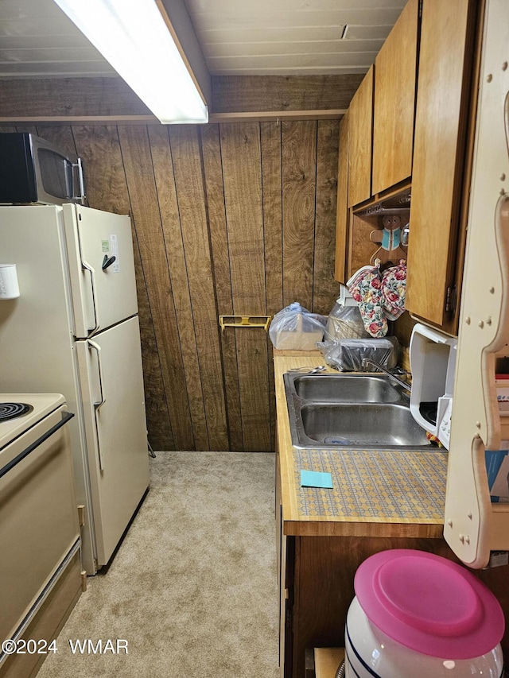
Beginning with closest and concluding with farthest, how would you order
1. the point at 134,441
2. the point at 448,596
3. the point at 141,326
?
the point at 448,596 → the point at 134,441 → the point at 141,326

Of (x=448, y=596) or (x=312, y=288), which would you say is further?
(x=312, y=288)

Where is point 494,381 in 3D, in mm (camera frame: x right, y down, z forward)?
(438, 77, 739)

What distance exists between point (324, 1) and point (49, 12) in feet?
3.78

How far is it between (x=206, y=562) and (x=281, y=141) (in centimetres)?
243

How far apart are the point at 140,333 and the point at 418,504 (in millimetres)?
2255

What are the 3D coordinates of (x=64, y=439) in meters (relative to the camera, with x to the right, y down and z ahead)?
(-0.82, 0.44, 1.75)

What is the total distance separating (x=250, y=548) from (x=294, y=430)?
42.3 inches

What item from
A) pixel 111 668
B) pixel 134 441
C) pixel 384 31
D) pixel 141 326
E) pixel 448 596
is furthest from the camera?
pixel 141 326

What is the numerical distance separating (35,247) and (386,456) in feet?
5.26

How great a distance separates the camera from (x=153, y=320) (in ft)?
9.41

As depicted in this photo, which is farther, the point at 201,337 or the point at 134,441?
the point at 201,337

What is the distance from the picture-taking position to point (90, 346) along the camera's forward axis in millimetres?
1859

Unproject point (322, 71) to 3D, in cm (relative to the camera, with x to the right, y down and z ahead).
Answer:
(39, -152, 230)

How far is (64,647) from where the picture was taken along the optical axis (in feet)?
5.44

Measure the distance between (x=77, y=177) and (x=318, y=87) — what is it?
5.02 ft

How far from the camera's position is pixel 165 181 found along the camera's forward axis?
2.55 metres

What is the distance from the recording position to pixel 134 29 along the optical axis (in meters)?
1.34

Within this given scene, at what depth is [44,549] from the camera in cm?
159

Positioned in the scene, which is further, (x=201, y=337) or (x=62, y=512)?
(x=201, y=337)

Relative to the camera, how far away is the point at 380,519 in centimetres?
100

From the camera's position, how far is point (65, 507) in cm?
175

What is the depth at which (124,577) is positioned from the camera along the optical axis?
2.01m
